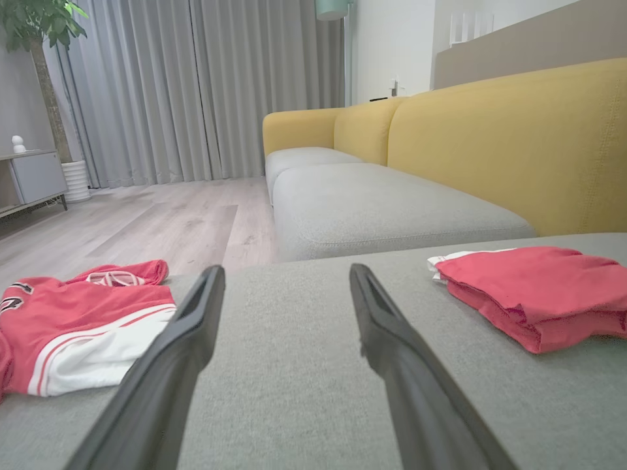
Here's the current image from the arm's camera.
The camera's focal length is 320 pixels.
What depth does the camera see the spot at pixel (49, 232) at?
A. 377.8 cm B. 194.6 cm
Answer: B. 194.6 cm
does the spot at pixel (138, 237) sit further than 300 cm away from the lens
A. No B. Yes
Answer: A. No
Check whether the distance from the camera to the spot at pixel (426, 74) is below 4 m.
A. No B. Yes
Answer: B. Yes
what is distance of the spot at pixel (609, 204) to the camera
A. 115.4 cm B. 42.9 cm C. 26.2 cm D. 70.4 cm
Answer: D. 70.4 cm
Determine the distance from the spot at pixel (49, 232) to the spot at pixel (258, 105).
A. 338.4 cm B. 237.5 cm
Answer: B. 237.5 cm
